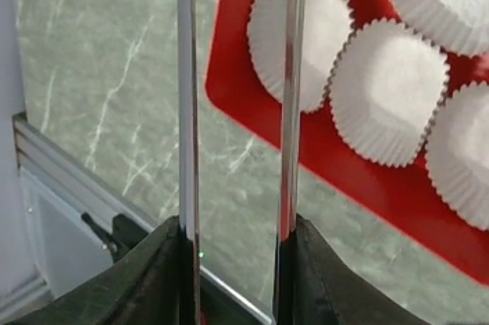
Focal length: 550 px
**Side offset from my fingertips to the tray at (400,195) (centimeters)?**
8.3 to the right

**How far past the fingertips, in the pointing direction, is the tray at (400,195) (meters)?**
0.096

